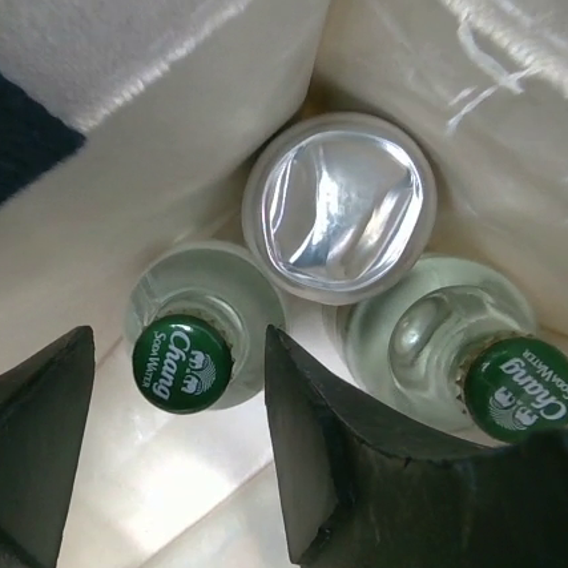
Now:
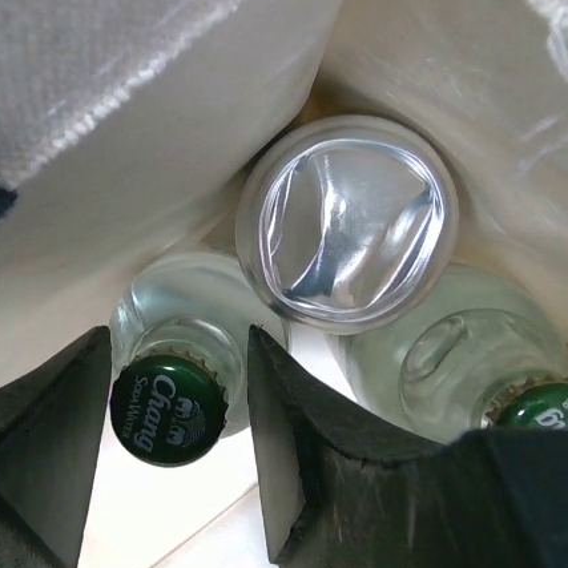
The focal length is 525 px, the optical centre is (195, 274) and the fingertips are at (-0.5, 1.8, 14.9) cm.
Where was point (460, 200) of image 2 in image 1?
[438, 185]
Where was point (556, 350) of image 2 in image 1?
[528, 322]
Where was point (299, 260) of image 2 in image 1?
[297, 236]
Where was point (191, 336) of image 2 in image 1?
[203, 303]
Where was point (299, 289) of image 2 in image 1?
[297, 262]
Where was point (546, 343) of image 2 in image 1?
[518, 316]
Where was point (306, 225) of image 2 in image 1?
[303, 205]
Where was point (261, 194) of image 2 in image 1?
[264, 179]
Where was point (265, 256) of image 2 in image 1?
[267, 233]
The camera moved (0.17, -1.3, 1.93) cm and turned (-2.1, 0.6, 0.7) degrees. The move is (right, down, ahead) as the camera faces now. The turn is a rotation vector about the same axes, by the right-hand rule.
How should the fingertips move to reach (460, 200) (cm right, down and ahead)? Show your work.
In image 1: (438, 185)
Lens distortion: small
Without the rotation = (438, 185) rotated by (2.1, -0.6, -0.7) degrees = (432, 163)
Parallax in y = 163 - 200 = -37 px
Pixels from centre = 163 - 274 = -111 px
Depth = (focal length · move down - pixels from centre · move ahead) / parallax = (525 · (-1.3) - (-111) · 1.93) / (-37) = (-682.5 - (-214.23)) / (-37) = -468.27 / (-37) = 12.7 cm
Right of the camera = (x - centre x) · depth / focal length = (460 - 195) · 12.7 / 525 = 6.4 cm
Down from the camera = (y - centre y) · depth / focal length = (200 - 274) · 12.7 / 525 = -1.8 cm
From the fingertips = (right, down, depth) - fingertips = (6.4, -1.8, 12.7) - (-0.5, 1.8, 14.9) = (6.9, -3.6, -2.2) cm
Between the fingers? no
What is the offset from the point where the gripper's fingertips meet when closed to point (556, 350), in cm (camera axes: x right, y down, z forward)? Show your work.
In image 1: (528, 322)
Lens distortion: small
Without the rotation = (528, 322) rotated by (2.1, -0.6, -0.7) degrees = (520, 298)
Parallax in y = 298 - 350 = -52 px
Pixels from centre = 298 - 274 = 24 px
Depth = (focal length · move down - pixels from centre · move ahead) / parallax = (525 · (-1.3) - 24 · 1.93) / (-52) = (-682.5 - 46.32) / (-52) = -728.82 / (-52) = 14.0 cm
Right of the camera ≈ 9.8 cm
Down from the camera ≈ 2.1 cm
From the fingertips = (right, down, depth) - fingertips = (9.8, 2.1, 14.0) - (-0.5, 1.8, 14.9) = (10.3, 0.3, -0.9) cm
Between the fingers? no
